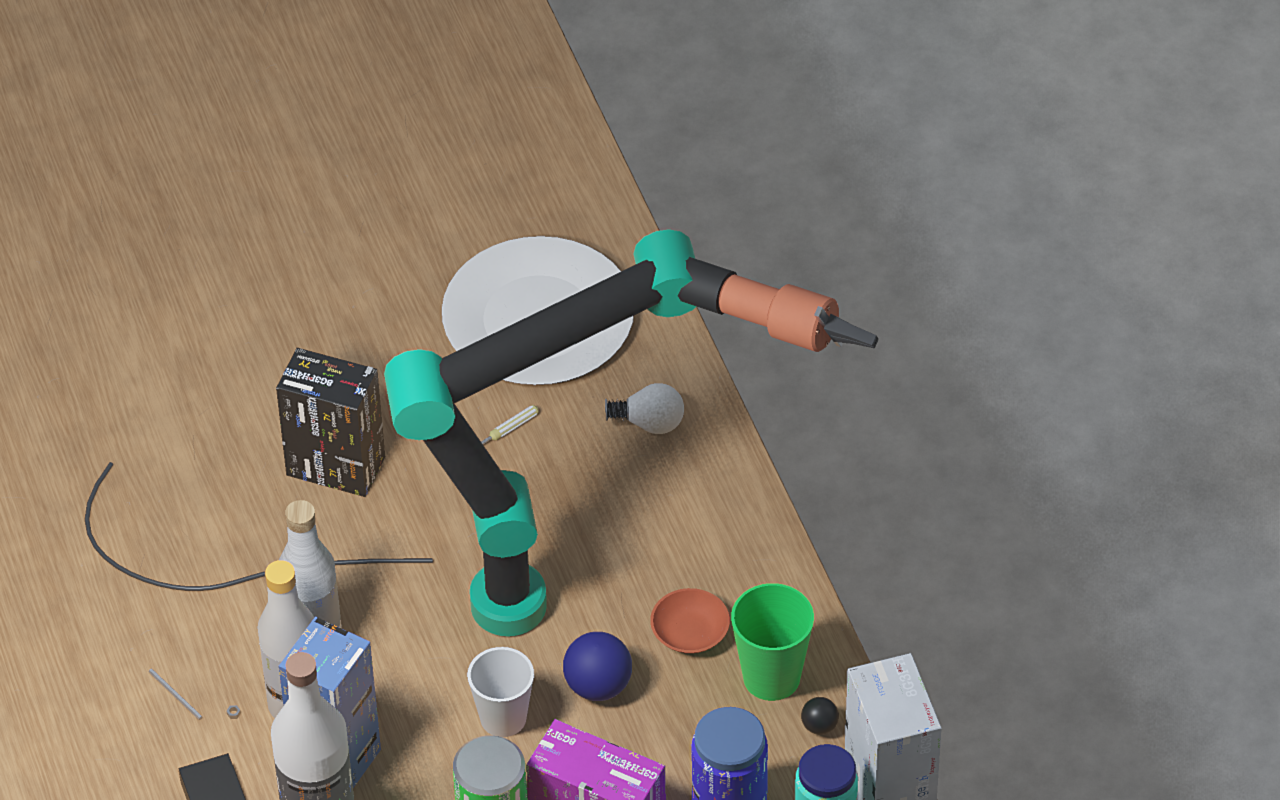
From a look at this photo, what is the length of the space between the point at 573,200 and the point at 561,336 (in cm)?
62.8

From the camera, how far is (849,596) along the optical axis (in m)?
6.145

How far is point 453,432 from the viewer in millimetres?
4757

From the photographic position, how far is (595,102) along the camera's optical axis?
5.495 metres

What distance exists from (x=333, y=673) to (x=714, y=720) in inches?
15.38

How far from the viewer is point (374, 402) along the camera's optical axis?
5071 mm

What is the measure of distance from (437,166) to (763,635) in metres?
0.788

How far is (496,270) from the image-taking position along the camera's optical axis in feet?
17.459

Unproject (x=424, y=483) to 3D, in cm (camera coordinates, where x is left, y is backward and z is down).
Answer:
(23.6, -514.6, 9.2)

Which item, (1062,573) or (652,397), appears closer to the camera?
(652,397)

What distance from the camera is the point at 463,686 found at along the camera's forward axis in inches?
195.88

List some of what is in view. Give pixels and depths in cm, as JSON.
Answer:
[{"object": "box", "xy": [331, 422], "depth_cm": 504.7}, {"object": "ball", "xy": [819, 715], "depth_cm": 490.2}]

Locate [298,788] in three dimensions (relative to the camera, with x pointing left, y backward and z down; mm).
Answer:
(345, -4733, 392)

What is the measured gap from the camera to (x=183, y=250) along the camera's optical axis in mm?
5360

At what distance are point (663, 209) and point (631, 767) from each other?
6.128 feet

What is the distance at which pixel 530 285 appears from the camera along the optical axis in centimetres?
531.6

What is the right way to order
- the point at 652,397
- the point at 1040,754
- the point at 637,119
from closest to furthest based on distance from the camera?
1. the point at 652,397
2. the point at 1040,754
3. the point at 637,119
